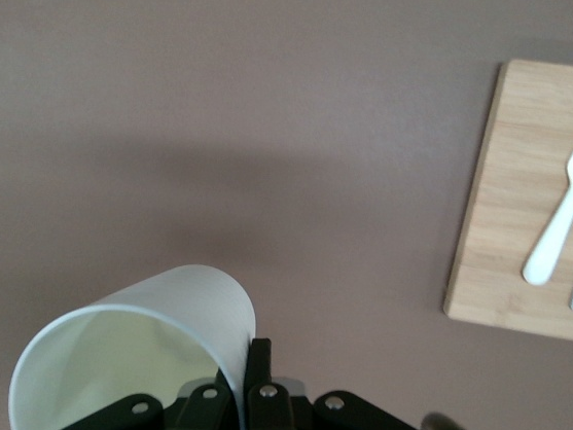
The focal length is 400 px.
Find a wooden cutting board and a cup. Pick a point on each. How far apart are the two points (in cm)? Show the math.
Wooden cutting board: pixel (546, 104), depth: about 33.4 cm
Cup: pixel (163, 333), depth: about 19.5 cm
Difference in the image plane: about 32.4 cm
Depth difference = 33.4 - 19.5 = 13.9 cm
Total distance = sqrt(difference in the image plane^2 + depth difference^2) = sqrt(32.4^2 + 13.9^2) = 35.3 cm
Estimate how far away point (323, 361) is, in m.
0.408
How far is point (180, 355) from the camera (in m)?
0.197
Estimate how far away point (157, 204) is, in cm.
39.8
